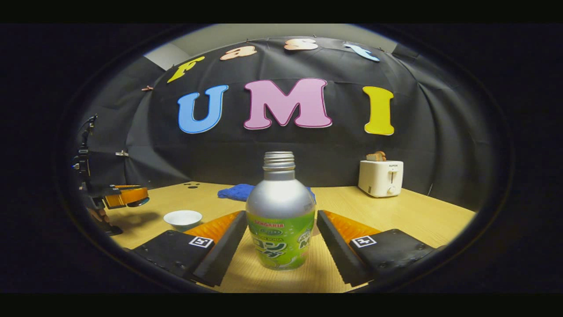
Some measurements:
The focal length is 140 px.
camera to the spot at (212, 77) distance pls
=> The depth is 54.4 cm.
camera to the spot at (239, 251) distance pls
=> The depth is 19.5 cm.
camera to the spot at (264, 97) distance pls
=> The depth is 55.4 cm.
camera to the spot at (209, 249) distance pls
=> The depth is 6.9 cm.
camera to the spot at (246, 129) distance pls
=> The depth is 59.4 cm.
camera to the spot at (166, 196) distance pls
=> The depth is 44.4 cm.
